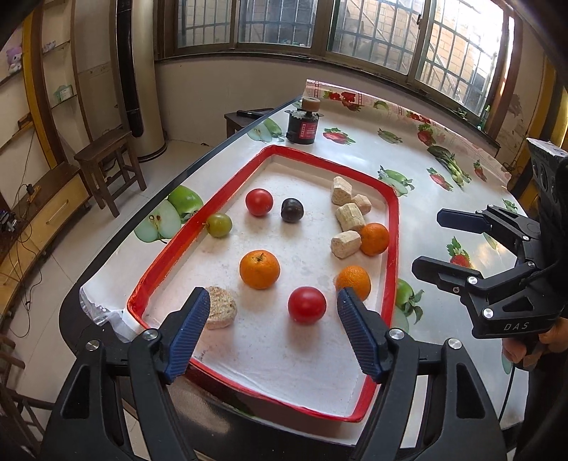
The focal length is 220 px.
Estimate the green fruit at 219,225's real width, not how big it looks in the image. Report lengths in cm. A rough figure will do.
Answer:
3
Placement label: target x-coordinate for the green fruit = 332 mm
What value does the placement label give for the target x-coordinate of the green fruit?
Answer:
The placement label gives a target x-coordinate of 332 mm.
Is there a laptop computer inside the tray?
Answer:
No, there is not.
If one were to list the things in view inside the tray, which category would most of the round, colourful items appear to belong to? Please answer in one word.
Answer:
Fruit
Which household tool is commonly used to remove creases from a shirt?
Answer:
A clothes iron
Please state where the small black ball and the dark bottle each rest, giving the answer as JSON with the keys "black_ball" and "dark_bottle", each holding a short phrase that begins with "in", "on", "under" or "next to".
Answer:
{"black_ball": "in the tray", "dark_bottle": "on the table"}
